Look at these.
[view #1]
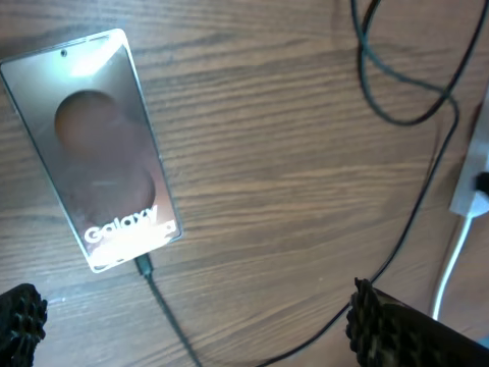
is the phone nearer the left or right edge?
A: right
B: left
B
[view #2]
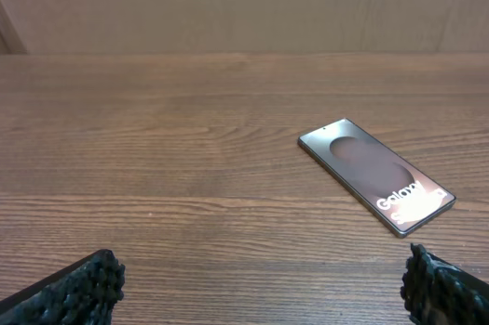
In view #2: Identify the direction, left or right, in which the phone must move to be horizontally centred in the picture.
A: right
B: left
B
